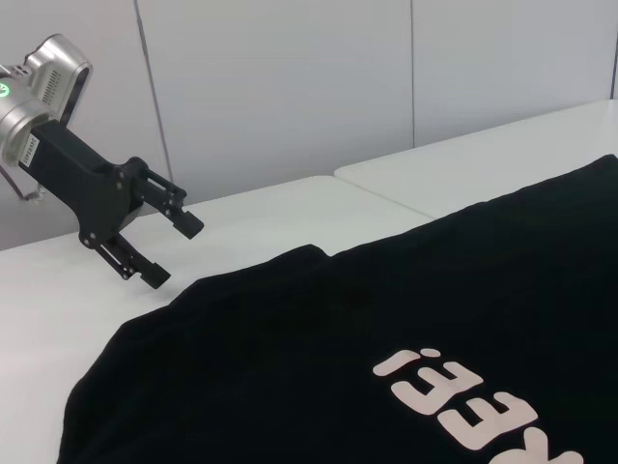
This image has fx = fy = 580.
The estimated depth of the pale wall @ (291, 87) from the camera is 33.7 inches.
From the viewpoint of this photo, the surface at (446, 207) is 26.3 inches away.
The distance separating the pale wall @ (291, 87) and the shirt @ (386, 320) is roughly 19.7 inches.
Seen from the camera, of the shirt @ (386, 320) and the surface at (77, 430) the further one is the shirt @ (386, 320).
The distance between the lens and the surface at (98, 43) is 29.2 inches.
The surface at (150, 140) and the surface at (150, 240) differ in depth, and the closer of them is the surface at (150, 240).
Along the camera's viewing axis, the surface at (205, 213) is 28.8 inches out.
